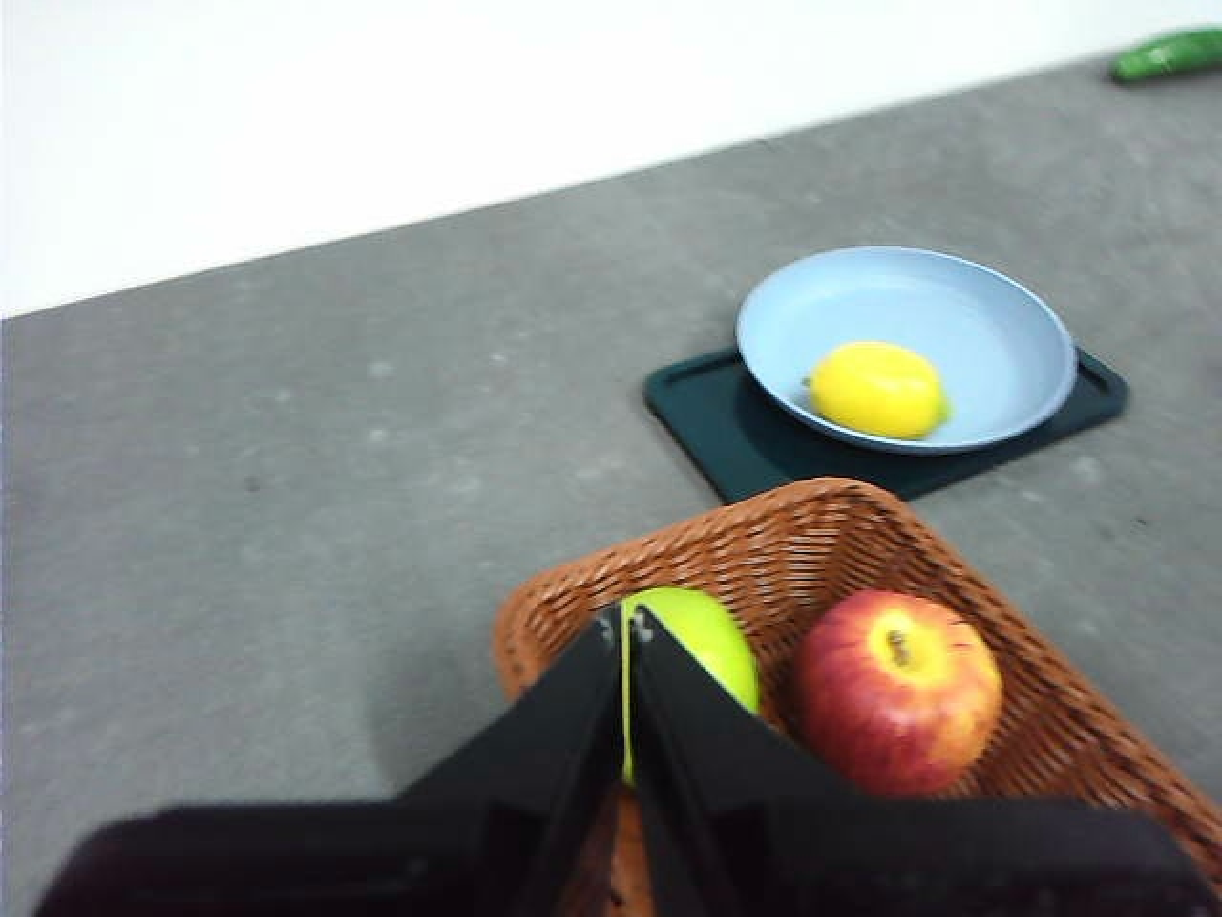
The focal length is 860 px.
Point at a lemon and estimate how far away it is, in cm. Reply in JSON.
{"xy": [871, 386], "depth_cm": 48.4}
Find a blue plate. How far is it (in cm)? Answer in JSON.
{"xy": [1003, 354], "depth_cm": 57.3}
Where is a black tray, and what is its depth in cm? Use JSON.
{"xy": [745, 444], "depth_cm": 52.8}
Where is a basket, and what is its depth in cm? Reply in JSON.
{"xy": [783, 553], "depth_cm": 41.3}
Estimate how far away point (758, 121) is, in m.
0.85
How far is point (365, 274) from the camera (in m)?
0.70
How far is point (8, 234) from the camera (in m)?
0.63
